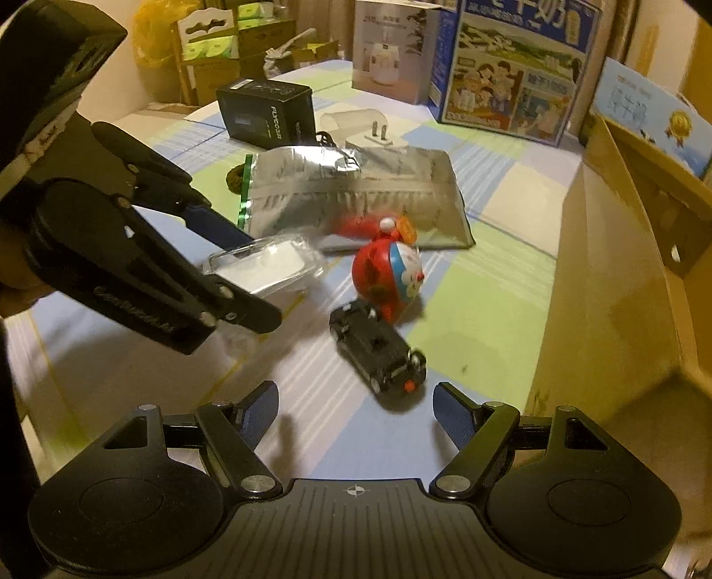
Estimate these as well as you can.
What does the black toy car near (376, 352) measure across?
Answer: 0.033 metres
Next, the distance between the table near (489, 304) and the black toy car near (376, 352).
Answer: 0.107 metres
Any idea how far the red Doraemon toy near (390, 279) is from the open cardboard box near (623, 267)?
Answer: 0.130 metres
